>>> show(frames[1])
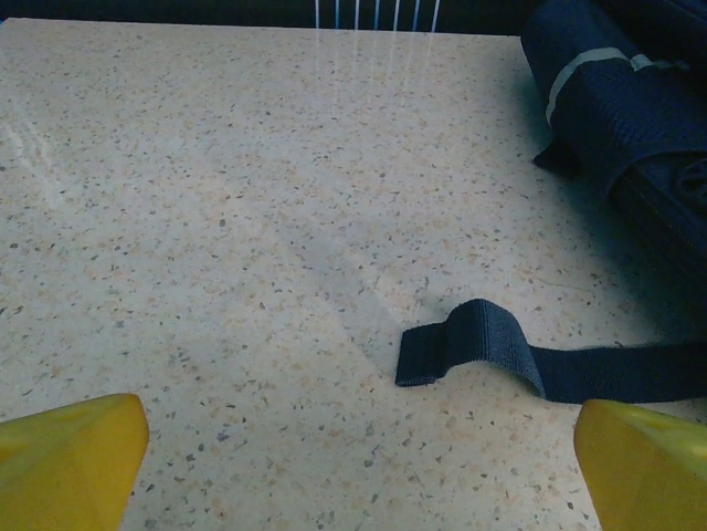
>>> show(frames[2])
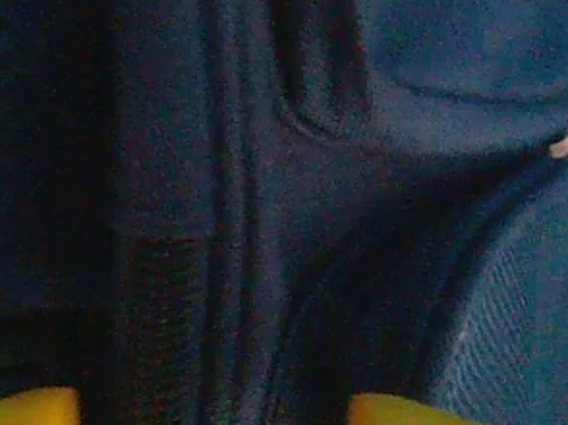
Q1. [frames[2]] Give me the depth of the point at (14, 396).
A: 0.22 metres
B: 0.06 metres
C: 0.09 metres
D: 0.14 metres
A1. C

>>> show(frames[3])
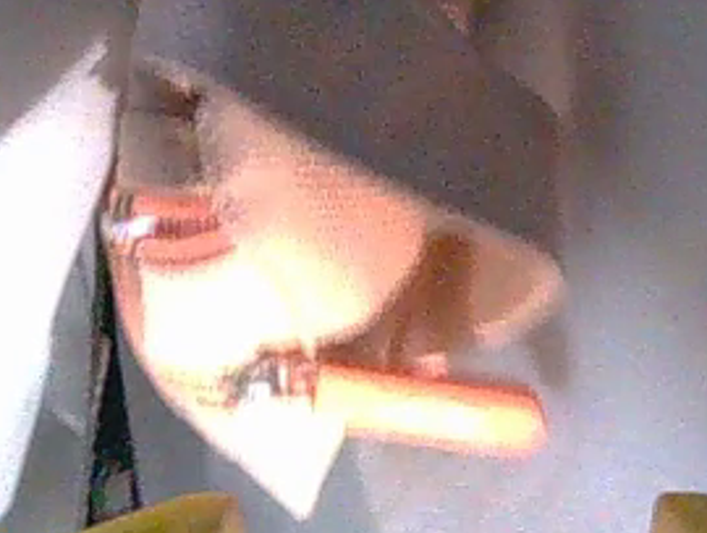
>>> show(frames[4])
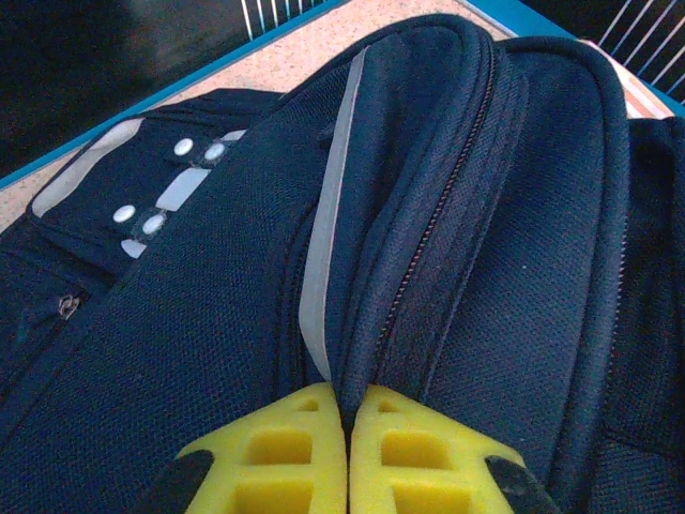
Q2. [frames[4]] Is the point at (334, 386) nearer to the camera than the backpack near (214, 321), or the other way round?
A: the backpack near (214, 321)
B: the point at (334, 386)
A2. B

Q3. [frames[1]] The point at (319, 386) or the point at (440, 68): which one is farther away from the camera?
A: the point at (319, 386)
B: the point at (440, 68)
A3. B

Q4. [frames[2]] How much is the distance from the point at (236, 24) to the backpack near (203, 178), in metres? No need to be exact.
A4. 0.02 metres

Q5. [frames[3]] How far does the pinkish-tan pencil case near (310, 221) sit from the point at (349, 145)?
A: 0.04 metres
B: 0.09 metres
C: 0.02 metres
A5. C

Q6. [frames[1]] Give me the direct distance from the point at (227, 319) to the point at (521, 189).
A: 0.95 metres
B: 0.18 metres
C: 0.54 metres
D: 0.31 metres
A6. B

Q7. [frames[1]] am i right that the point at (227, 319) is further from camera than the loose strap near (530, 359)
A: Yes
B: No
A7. A

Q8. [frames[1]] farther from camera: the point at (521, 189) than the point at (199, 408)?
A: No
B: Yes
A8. B

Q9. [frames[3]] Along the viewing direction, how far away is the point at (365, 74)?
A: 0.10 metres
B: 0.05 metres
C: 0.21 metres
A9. A

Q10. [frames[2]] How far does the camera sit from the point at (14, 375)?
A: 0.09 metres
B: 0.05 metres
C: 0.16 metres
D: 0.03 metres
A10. A

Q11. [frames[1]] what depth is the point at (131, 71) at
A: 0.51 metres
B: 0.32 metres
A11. B

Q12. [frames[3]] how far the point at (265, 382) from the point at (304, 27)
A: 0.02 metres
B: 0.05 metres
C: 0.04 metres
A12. B

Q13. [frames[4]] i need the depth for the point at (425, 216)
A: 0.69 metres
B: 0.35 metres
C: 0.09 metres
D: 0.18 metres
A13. C

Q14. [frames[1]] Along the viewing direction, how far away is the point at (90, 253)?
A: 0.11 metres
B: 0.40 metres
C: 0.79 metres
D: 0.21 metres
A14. D

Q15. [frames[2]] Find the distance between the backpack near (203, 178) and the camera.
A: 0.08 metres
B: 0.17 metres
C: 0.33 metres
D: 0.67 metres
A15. A

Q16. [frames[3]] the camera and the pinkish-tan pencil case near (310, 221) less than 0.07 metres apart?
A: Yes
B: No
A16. B

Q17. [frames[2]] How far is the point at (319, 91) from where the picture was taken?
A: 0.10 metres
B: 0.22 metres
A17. A

